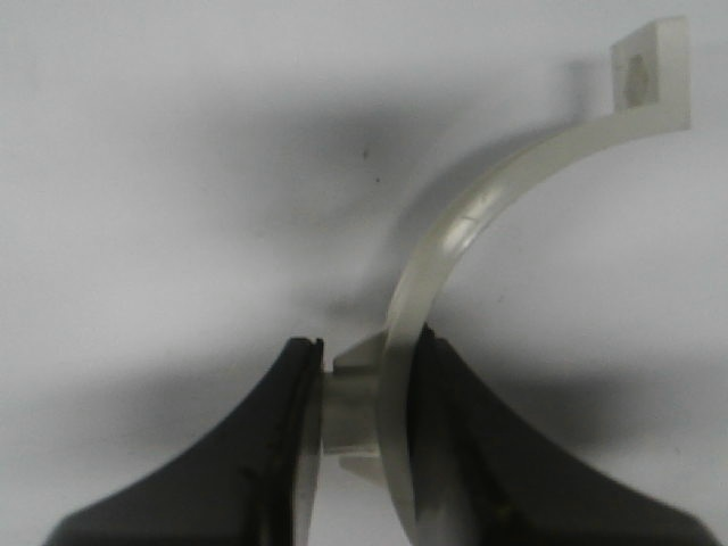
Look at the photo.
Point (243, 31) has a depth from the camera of 13.8 cm.
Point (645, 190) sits 15.2 cm from the camera.
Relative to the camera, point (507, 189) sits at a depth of 11.8 cm.
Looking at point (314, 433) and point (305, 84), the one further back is point (305, 84).
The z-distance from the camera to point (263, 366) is 14.6 cm.
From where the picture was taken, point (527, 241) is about 15.0 cm away.
